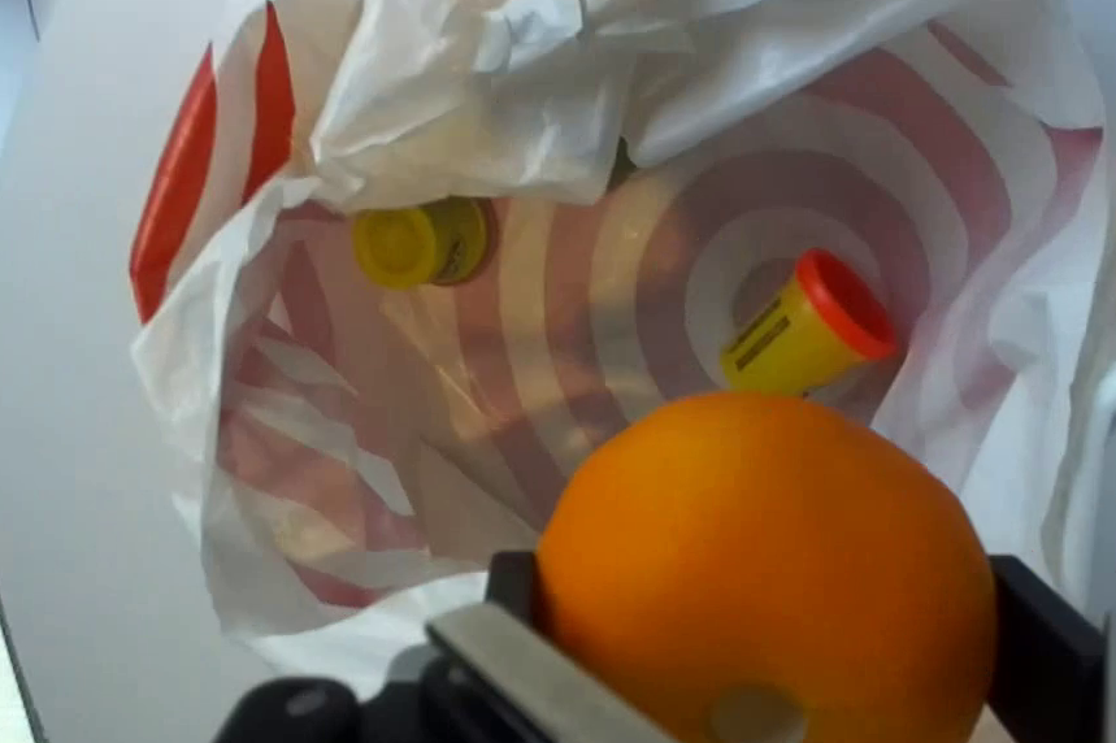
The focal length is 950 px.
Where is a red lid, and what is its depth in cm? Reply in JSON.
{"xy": [852, 307], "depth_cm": 34.9}
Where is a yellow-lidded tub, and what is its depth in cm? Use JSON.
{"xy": [422, 243], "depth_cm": 39.5}
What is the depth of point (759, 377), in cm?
37.9
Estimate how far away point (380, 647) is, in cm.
27.3
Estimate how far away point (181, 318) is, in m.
0.309
